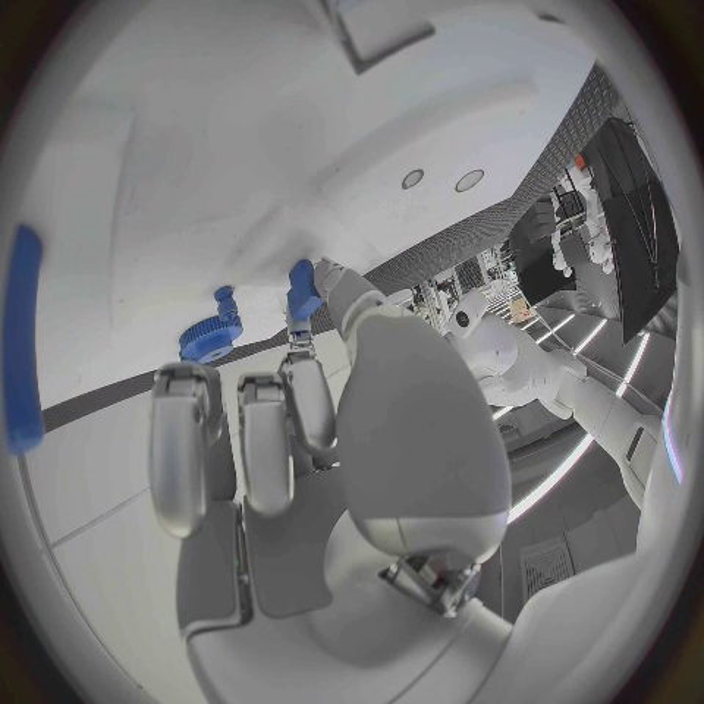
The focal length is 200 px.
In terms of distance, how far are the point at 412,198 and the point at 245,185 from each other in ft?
0.318

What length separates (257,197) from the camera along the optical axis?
0.071m

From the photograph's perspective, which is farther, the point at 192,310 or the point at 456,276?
the point at 456,276

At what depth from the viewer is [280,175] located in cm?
6.7

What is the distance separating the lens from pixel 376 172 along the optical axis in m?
0.076

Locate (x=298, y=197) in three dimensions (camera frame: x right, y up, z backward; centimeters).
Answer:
(-2.2, 6.0, -8.3)

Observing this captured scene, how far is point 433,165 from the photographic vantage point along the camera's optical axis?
0.079m

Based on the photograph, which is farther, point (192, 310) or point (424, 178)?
point (192, 310)

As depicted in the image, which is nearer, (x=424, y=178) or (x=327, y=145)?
(x=327, y=145)

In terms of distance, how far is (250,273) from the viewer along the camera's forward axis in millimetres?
123

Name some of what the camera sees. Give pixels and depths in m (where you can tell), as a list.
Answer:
- long blue strip (24, 342)
- gear (211, 335): 0.151 m

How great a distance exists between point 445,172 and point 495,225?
30.2 centimetres

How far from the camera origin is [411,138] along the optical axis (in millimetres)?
61

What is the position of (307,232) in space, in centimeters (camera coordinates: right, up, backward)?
(-2.2, 5.9, -11.1)

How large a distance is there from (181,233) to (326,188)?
69 millimetres

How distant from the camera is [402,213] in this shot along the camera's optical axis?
0.122 meters

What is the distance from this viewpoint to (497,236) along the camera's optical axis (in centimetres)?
36.5

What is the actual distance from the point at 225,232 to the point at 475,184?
0.536 ft
